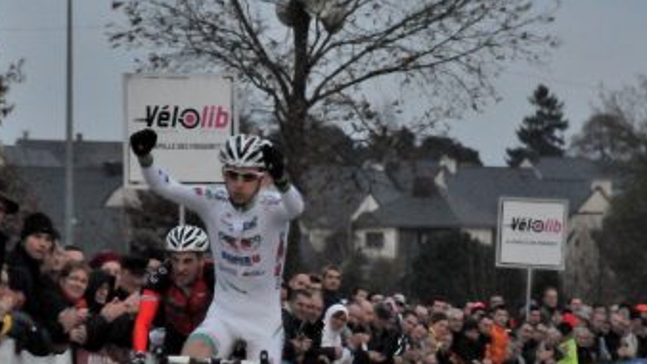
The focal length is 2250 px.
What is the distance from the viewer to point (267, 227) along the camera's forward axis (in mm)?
11676

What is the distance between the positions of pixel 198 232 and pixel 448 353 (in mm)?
10948

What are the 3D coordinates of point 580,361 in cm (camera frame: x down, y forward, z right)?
(234, 2942, 336)

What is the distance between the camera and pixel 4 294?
14.1m

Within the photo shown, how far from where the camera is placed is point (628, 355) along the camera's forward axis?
33.1 meters

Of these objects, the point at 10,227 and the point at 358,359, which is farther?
the point at 10,227

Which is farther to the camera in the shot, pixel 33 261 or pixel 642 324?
pixel 642 324

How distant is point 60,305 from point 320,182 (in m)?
23.3

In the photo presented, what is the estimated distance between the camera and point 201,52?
35612 mm

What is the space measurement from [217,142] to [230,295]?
22.8 ft

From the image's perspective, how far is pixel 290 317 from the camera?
1899cm

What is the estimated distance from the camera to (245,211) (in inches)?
461

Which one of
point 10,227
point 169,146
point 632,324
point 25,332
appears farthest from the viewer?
point 10,227

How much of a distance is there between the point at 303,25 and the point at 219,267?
2345 centimetres

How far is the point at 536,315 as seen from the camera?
1089 inches

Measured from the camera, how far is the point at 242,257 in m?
11.7

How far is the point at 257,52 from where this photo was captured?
3543cm

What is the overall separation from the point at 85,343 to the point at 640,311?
20894 mm

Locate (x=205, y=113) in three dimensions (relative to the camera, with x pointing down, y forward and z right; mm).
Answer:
(-567, 18827, -983)

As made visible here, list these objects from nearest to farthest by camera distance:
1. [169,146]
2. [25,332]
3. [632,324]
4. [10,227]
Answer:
[25,332] → [169,146] → [632,324] → [10,227]

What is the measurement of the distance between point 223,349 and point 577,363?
17.6m

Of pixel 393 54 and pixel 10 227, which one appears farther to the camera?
pixel 10 227

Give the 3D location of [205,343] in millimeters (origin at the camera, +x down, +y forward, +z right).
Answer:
(834, 11606, -607)
